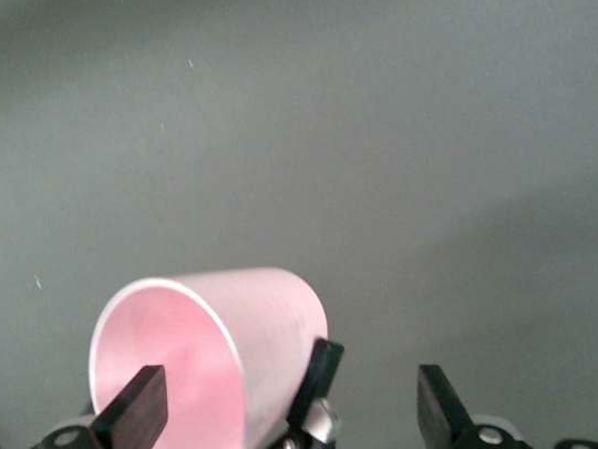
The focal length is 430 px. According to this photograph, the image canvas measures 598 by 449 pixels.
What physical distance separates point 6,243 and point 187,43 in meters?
0.390

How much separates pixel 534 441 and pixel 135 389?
0.591 meters

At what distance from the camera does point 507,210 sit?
0.481 metres

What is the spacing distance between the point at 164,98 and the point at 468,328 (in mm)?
467

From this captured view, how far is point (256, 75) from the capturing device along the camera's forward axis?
494 mm

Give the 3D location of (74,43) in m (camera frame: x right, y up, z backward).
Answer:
(-0.271, 0.218, -0.523)

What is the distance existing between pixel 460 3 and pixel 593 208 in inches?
10.49

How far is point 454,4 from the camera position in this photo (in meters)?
0.440

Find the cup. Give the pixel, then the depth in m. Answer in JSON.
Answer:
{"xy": [276, 317], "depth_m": 0.175}

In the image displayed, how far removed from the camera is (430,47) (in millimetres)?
454

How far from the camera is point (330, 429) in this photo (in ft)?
0.653

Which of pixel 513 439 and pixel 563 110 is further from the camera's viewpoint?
pixel 563 110

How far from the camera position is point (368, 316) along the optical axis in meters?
0.544

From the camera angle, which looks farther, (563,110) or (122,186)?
(122,186)

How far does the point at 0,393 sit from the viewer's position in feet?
2.269

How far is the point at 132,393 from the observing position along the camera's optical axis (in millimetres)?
130

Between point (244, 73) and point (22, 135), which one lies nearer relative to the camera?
point (244, 73)

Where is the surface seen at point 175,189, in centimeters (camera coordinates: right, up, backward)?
(-15.6, 4.5, -54.8)
